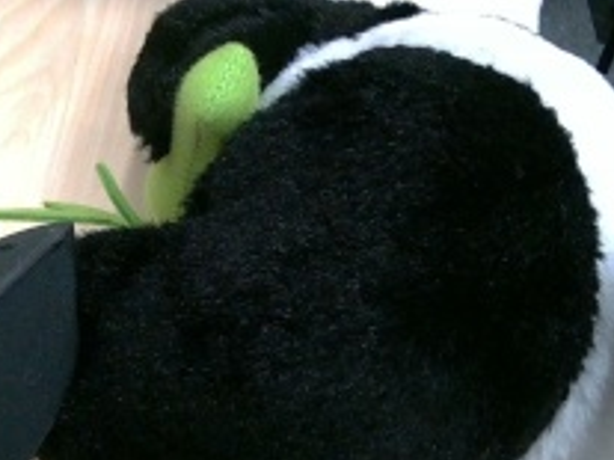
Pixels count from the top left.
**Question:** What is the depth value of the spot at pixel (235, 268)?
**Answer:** 9.8cm.

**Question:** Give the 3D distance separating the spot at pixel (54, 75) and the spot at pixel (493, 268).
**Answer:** 24.9cm.

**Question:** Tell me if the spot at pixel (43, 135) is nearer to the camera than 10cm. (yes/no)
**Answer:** No.

